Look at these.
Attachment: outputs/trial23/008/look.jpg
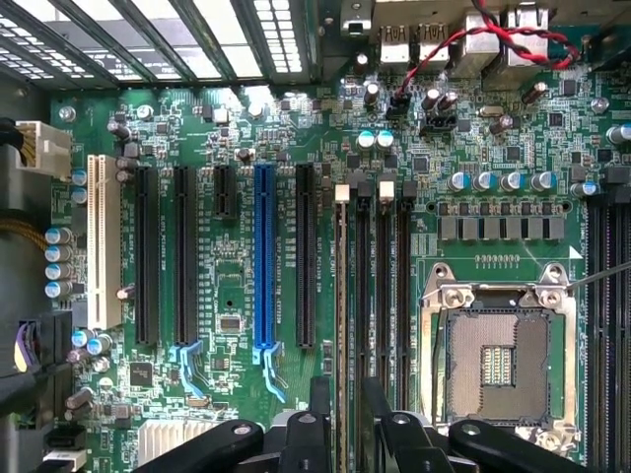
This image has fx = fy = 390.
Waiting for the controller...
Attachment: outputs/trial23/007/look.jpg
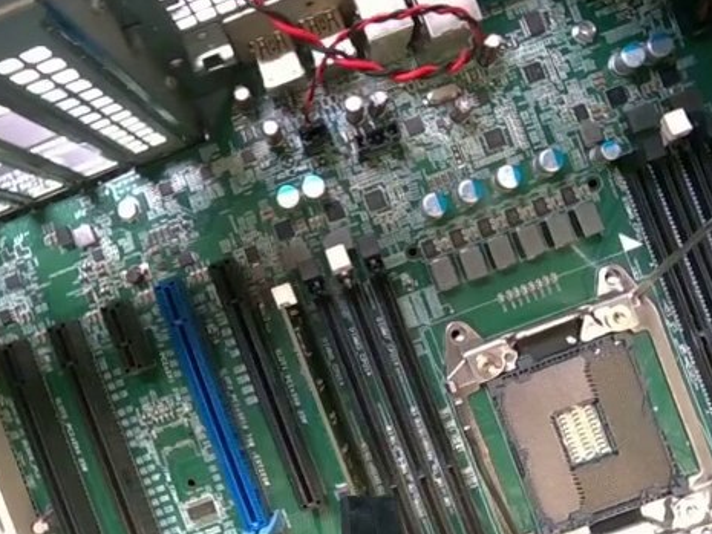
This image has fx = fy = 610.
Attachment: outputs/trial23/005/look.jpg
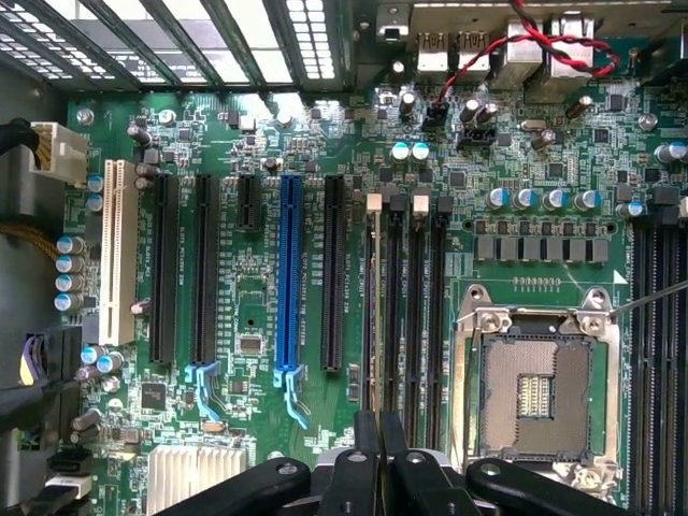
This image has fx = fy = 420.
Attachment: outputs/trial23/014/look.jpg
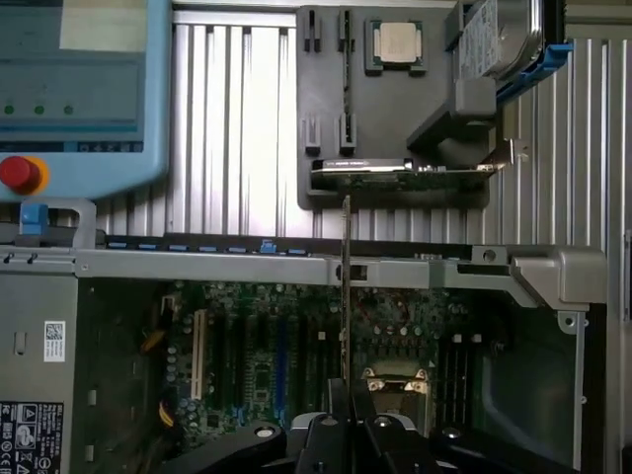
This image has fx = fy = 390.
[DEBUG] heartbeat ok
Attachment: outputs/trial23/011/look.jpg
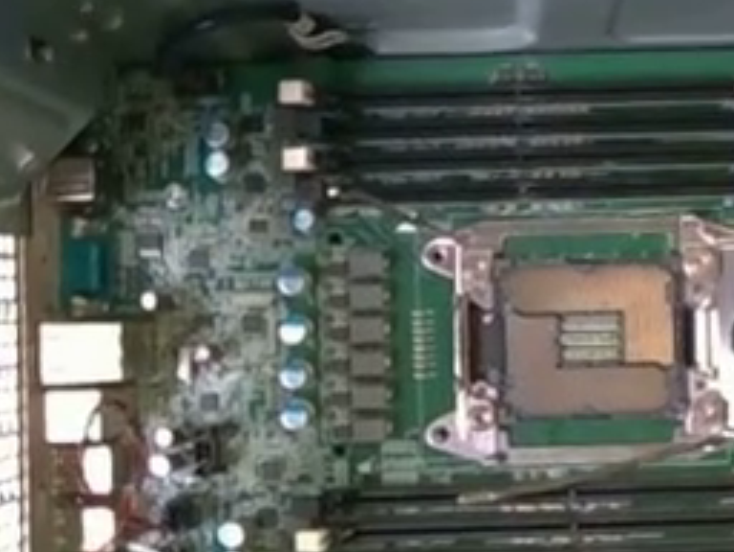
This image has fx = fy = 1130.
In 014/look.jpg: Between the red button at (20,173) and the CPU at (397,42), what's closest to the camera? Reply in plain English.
Comparing how far the red button at (20,173) and the CPU at (397,42) are from the camera, the nearer is the red button.
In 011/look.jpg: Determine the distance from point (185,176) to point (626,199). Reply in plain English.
The actual distance between point (185,176) and point (626,199) is close to 141 mm.
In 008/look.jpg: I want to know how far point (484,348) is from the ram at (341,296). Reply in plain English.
The distance separating point (484,348) and the ram at (341,296) is roughly 77 mm.
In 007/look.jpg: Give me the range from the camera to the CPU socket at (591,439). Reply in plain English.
The range from the camera to the CPU socket at (591,439) is 211 mm.
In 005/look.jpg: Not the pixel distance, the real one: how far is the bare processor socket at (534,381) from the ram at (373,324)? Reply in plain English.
The Euclidean distance from the bare processor socket at (534,381) to the ram at (373,324) measures 80 mm.
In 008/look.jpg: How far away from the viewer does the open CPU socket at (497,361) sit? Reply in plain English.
Measured from the camera, the open CPU socket at (497,361) is 192 mm away.
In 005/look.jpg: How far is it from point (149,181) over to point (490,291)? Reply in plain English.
Measured point to point, point (149,181) and point (490,291) are 171 mm apart.
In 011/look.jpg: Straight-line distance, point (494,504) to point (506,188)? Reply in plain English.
Taking depth into account, point (494,504) and point (506,188) are 99 mm apart.
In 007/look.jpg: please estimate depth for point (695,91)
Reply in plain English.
Measured from the camera, point (695,91) is 208 mm away.
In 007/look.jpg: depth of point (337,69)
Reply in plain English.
Looking through the camera, point (337,69) is about 206 mm away.
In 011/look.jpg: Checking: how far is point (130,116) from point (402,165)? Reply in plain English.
The Euclidean distance from point (130,116) to point (402,165) measures 89 mm.
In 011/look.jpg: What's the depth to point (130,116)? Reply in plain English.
Relative to the camera, point (130,116) sits at a depth of 376 mm.
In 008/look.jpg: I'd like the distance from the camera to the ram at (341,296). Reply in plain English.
Relative to the camera, the ram at (341,296) sits at a depth of 188 mm.
